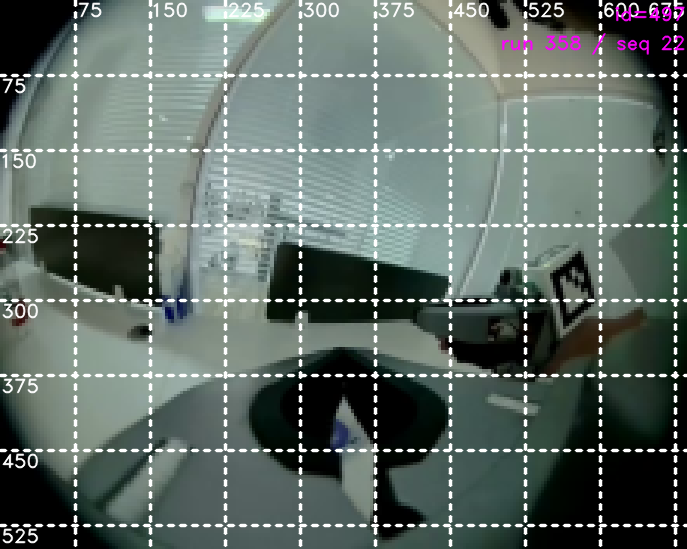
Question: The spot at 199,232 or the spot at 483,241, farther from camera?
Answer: The spot at 483,241.

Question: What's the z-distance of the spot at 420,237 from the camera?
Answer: Close to 0.576 m.

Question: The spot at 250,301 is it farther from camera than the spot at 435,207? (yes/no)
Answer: No

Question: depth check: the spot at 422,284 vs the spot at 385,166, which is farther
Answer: The more distant is the spot at 422,284.

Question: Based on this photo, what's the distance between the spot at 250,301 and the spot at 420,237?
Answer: About 0.615 m, straight-line.

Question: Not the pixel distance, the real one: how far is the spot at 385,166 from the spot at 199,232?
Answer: About 0.536 m.

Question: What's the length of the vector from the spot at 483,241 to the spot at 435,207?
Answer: approx 0.477 m

